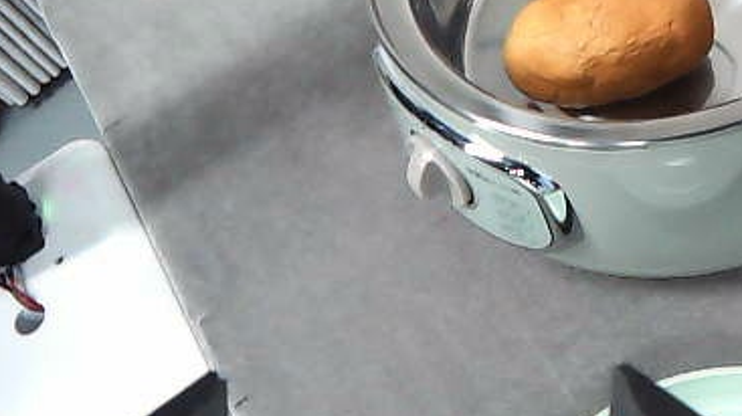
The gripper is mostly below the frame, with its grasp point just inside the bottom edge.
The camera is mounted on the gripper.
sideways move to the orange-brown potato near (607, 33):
0.082 m right
